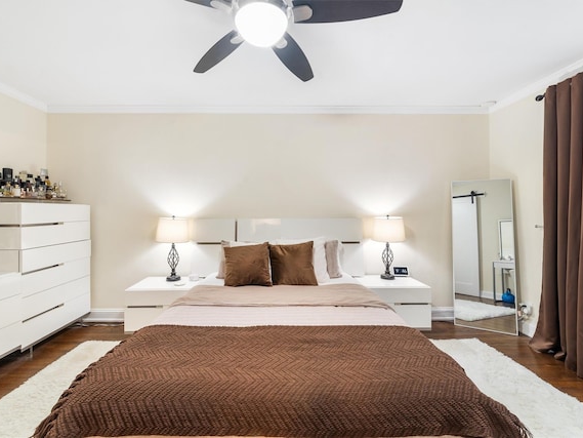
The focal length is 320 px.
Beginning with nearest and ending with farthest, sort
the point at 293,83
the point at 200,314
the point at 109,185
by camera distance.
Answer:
1. the point at 200,314
2. the point at 293,83
3. the point at 109,185

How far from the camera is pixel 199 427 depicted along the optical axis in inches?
45.0

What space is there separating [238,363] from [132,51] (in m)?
2.38

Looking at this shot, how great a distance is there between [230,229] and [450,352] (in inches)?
96.9

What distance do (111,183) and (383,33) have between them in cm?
315

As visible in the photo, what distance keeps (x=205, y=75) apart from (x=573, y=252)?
11.1 ft

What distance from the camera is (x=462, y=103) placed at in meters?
3.62

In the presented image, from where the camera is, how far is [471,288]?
3.61 metres

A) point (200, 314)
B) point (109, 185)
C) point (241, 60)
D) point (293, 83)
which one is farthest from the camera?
point (109, 185)

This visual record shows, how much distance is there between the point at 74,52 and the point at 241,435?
9.31 feet

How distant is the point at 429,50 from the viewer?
2.49 metres

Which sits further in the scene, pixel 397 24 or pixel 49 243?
pixel 49 243

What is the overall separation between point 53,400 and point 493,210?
13.8ft

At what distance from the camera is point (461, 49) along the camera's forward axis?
2.49m

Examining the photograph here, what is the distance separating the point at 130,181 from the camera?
11.9 feet

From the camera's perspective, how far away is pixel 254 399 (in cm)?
117

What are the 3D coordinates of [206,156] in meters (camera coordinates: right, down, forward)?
(-0.98, -0.72, 3.67)

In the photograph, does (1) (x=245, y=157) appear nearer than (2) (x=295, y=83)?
No

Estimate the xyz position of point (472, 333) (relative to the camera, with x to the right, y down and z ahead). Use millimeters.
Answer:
(1849, 1175, 3350)

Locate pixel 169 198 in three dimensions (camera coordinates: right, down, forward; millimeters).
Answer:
(-1407, -235, 3642)

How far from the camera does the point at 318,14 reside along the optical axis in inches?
64.0

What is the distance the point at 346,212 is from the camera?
3763 mm

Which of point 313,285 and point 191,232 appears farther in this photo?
point 191,232
